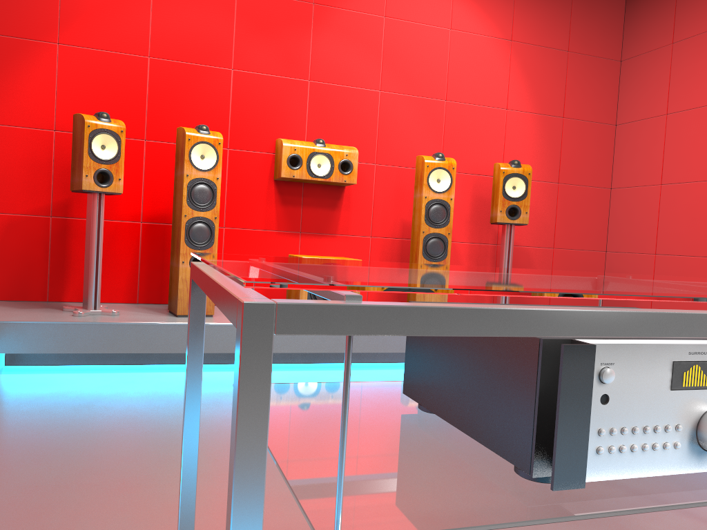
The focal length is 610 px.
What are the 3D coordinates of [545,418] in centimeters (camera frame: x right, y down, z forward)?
(19, 16, 62)

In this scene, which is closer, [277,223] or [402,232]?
[277,223]

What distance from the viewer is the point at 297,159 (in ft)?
12.5

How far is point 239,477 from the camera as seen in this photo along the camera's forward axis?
1.50ft

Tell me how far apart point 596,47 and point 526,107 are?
2.59 ft

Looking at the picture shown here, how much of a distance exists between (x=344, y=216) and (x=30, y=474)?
2720mm

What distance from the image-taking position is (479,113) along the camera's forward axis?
444 centimetres

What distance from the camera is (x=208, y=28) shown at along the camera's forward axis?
3.80 meters

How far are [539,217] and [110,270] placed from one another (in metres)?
3.06

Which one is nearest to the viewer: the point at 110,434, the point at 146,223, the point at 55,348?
the point at 110,434

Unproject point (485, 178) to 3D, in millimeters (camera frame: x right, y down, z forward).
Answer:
(963, -634, 4483)

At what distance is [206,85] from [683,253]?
11.0 ft

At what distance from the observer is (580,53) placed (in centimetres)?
469

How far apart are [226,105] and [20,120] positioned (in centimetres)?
118

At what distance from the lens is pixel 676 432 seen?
65 centimetres

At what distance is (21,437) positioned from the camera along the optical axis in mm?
2037

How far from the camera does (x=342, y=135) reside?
162 inches

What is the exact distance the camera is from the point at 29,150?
3.52m

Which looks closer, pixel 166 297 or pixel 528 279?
pixel 528 279

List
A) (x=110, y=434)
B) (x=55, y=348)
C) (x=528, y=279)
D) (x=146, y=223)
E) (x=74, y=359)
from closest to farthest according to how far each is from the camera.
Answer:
(x=528, y=279) → (x=110, y=434) → (x=55, y=348) → (x=74, y=359) → (x=146, y=223)

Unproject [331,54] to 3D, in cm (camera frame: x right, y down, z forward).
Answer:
(-15, -140, 406)

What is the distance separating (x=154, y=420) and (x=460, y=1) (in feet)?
11.6
